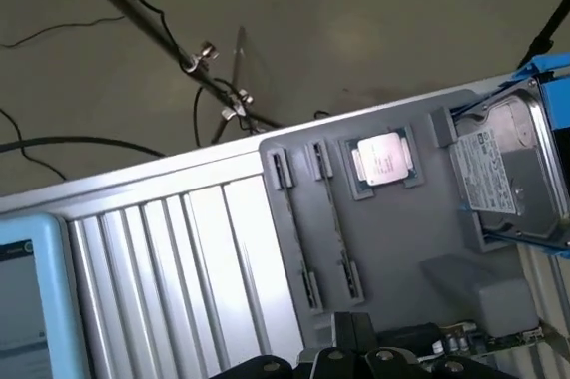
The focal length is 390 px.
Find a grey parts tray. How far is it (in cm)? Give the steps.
Pixel: (357, 243)
Edges: (281, 250), (458, 204)
Apparent size = √((458 - 281)² + (250 - 204)²) = 183 px
Actual size ≈ 16.5 cm
Distance from the camera = focal length × actual size / apparent size = 390 × 16.5 / 183 = 35.2 cm
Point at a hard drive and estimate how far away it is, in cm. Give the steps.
Pixel: (506, 162)
Edges: (489, 97), (528, 241)
Apparent size = √((528 - 489)² + (241 - 97)²) = 149 px
Actual size ≈ 9.9 cm
Distance from the camera = focal length × actual size / apparent size = 390 × 9.9 / 149 = 25.9 cm
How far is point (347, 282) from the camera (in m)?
0.334
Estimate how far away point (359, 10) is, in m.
1.251
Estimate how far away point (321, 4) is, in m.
1.250
